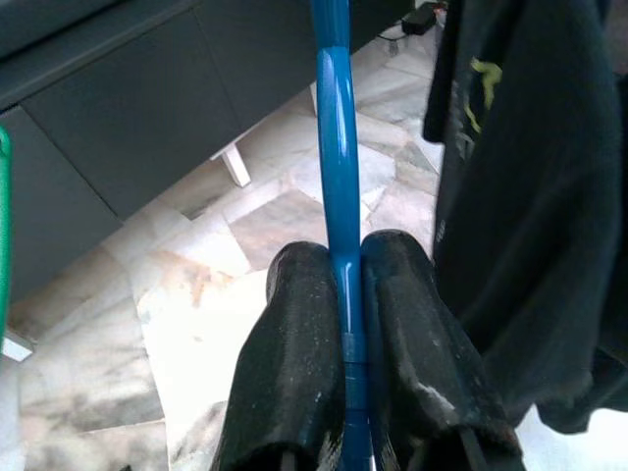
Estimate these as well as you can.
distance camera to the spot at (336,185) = 0.09 m
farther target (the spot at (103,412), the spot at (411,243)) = The spot at (103,412)
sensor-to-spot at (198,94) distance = 0.86 m
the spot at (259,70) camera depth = 0.94 m
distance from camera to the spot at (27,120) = 0.66 m
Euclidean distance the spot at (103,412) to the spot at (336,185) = 0.95 m
